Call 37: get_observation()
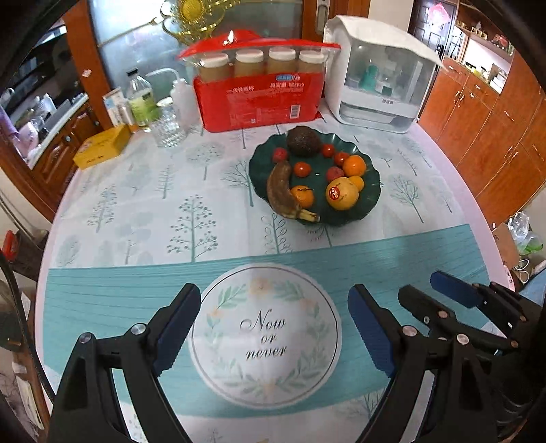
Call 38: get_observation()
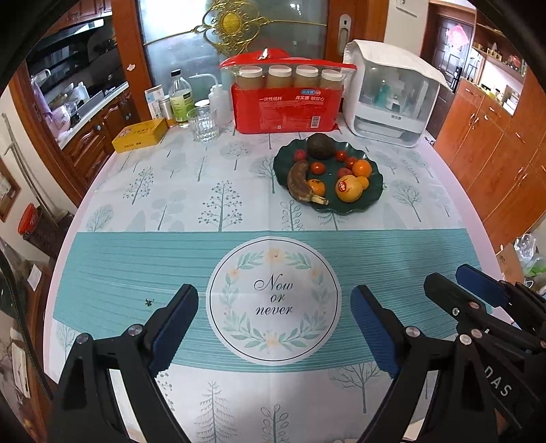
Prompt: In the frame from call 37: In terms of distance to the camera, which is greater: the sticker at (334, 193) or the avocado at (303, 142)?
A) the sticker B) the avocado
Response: B)

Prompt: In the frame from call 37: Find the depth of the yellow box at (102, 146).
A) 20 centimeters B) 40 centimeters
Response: B)

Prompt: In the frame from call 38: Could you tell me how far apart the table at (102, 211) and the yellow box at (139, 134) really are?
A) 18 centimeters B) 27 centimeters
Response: B)

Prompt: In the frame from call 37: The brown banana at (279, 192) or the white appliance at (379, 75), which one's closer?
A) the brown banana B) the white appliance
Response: A)

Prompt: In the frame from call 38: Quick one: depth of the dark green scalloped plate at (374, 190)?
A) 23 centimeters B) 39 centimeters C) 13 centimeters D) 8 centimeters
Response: B)

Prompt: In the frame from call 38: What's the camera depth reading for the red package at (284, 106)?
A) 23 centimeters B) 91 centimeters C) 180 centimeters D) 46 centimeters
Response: D)

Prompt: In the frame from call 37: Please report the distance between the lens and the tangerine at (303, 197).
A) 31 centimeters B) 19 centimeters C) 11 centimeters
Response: A)

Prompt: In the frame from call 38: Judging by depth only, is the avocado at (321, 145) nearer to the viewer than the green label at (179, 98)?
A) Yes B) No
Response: A)

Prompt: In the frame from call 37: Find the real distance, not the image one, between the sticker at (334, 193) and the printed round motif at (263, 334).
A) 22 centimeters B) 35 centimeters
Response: A)

